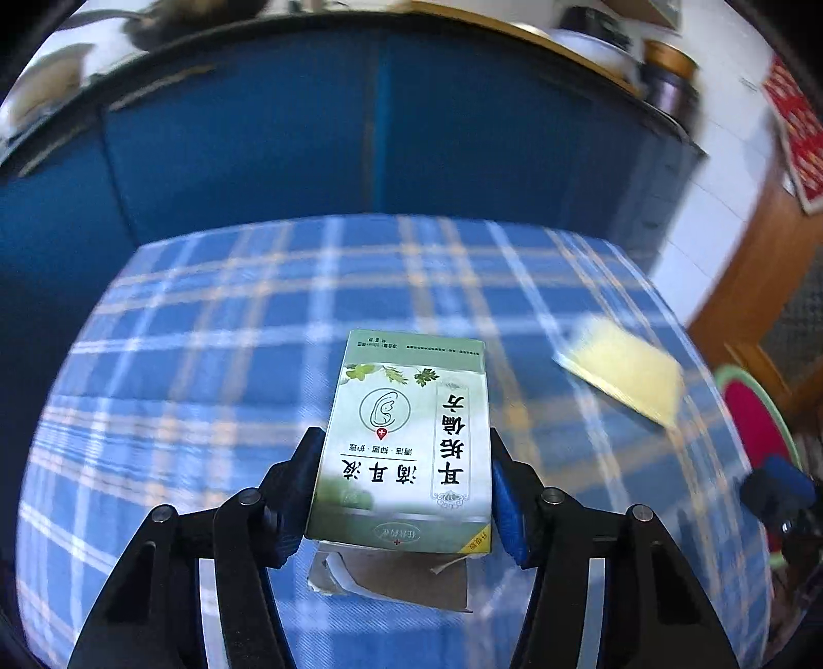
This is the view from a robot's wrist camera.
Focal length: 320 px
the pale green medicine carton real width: 54 mm
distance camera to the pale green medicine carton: 92 mm
